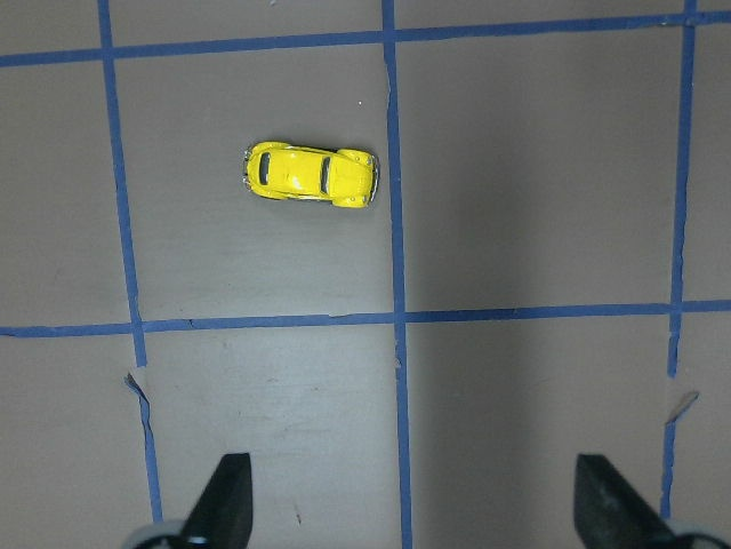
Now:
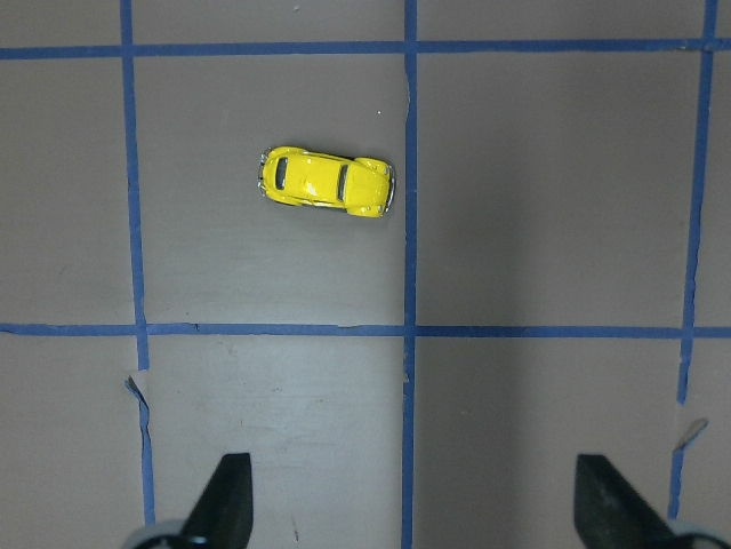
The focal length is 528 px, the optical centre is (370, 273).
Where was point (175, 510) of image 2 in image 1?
[180, 500]
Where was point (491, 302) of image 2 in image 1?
[479, 286]
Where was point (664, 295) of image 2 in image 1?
[651, 272]
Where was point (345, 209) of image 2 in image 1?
[330, 201]
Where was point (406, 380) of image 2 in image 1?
[398, 365]
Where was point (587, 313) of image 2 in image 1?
[575, 293]
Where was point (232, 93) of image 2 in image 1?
[213, 90]
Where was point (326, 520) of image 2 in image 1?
[327, 505]
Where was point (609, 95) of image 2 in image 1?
[589, 74]
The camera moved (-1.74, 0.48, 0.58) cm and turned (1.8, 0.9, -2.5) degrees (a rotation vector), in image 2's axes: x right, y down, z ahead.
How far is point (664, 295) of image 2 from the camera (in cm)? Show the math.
Match in image 1: (651, 272)
Lens distortion: small
Without the rotation = (651, 272) rotated by (-1.8, -0.9, 2.5) degrees = (640, 301)
Shift in x = 640 - 664 = -24 px
Pixels from centre = 640 - 370 = 270 px
Depth = (focal length * move right - pixels from centre * move ahead) / shift = (528 * (-1.74) - 270 * 0.58) / (-24) = (-918.72 - 156.6) / (-24) = -1075.32 / (-24) = 44.8 cm
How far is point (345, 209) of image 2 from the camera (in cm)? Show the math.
Match in image 1: (330, 201)
Lens distortion: small
Without the rotation = (330, 201) rotated by (-1.8, -0.9, 2.5) degrees = (325, 216)
Shift in x = 325 - 345 = -20 px
Pixels from centre = 325 - 370 = -45 px
Depth = (focal length * move right - pixels from centre * move ahead) / shift = (528 * (-1.74) - (-45) * 0.58) / (-20) = (-918.72 - (-26.1)) / (-20) = -892.62 / (-20) = 44.6 cm
